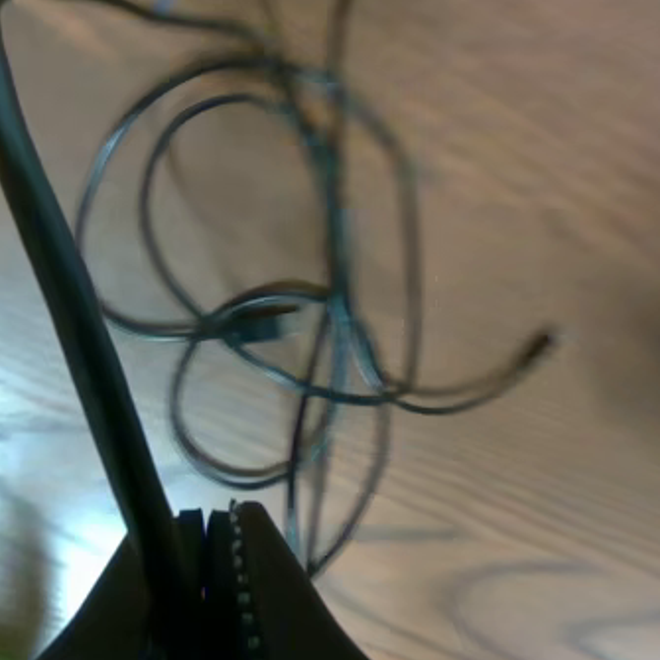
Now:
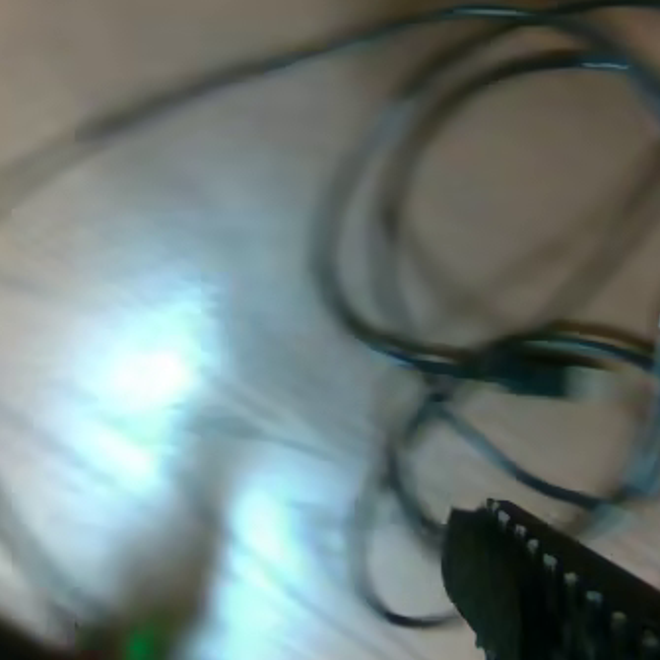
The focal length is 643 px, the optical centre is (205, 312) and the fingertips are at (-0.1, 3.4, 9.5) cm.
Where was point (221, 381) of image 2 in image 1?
[16, 387]
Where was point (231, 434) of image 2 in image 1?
[34, 432]
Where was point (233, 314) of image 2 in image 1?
[14, 329]
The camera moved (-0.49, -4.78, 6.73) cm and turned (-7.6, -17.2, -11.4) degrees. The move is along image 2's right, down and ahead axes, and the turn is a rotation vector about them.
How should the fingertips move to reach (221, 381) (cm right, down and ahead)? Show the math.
Match in image 1: (16, 387)
Lens distortion: small
Without the rotation = (16, 387) rotated by (7.6, 17.2, 11.4) degrees = (211, 282)
Parallax in y = 282 - 381 = -99 px
Pixels from centre = 282 - 312 = -30 px
Depth = (focal length * move down - pixels from centre * move ahead) / parallax = (643 * (-4.78) - (-30) * 6.73) / (-99) = (-3073.54 - (-201.9)) / (-99) = -2871.64 / (-99) = 29.0 cm
Right of the camera = (x - centre x) * depth / focal length = (221 - 205) * 29.0 / 643 = 0.7 cm
Down from the camera = (y - centre y) * depth / focal length = (381 - 312) * 29.0 / 643 = 3.1 cm
Offset = (right, down, depth) - fingertips = (0.7, 3.1, 29.0) - (-0.1, 3.4, 9.5) = (0.8, -0.3, 19.5) cm
Between the fingers? no
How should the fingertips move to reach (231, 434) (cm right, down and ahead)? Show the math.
Match in image 1: (34, 432)
Lens distortion: small
Without the rotation = (34, 432) rotated by (7.6, 17.2, 11.4) degrees = (220, 327)
Parallax in y = 327 - 434 = -107 px
Pixels from centre = 327 - 312 = 15 px
Depth = (focal length * move down - pixels from centre * move ahead) / parallax = (643 * (-4.78) - 15 * 6.73) / (-107) = (-3073.54 - 100.95) / (-107) = -3174.49 / (-107) = 29.7 cm
Right of the camera = (x - centre x) * depth / focal length = (231 - 205) * 29.7 / 643 = 1.2 cm
Down from the camera = (y - centre y) * depth / focal length = (434 - 312) * 29.7 / 643 = 5.6 cm
Offset = (right, down, depth) - fingertips = (1.2, 5.6, 29.7) - (-0.1, 3.4, 9.5) = (1.3, 2.2, 20.2) cm
Between the fingers? no
